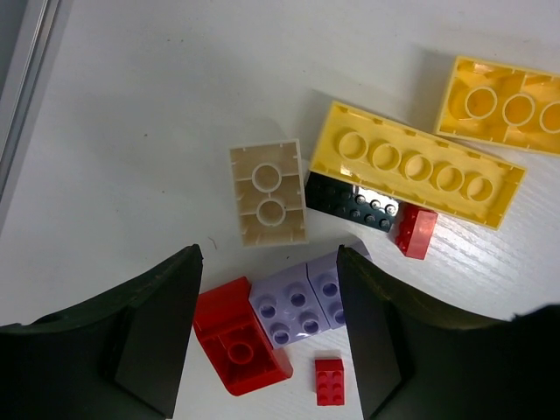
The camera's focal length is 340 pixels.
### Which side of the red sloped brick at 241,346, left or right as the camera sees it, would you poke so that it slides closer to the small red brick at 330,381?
left

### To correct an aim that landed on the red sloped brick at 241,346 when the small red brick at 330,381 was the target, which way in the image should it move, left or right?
right

